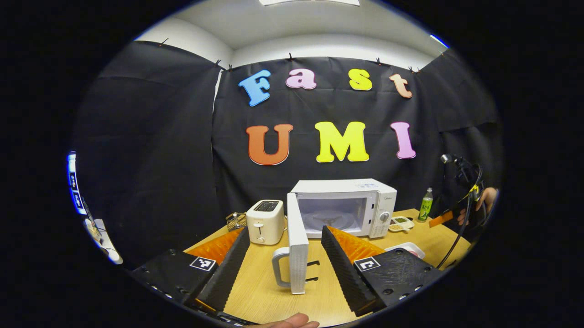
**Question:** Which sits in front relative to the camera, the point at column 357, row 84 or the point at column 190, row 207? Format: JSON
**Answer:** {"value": "point at column 190, row 207"}

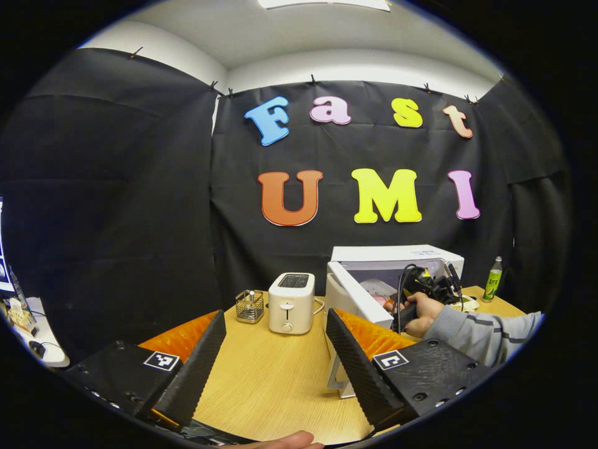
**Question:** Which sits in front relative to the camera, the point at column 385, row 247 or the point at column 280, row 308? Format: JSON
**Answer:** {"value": "point at column 280, row 308"}

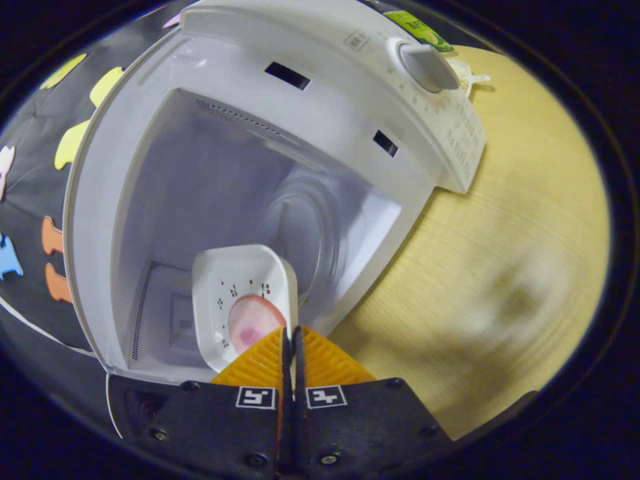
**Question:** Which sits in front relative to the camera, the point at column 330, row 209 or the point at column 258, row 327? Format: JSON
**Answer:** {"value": "point at column 258, row 327"}

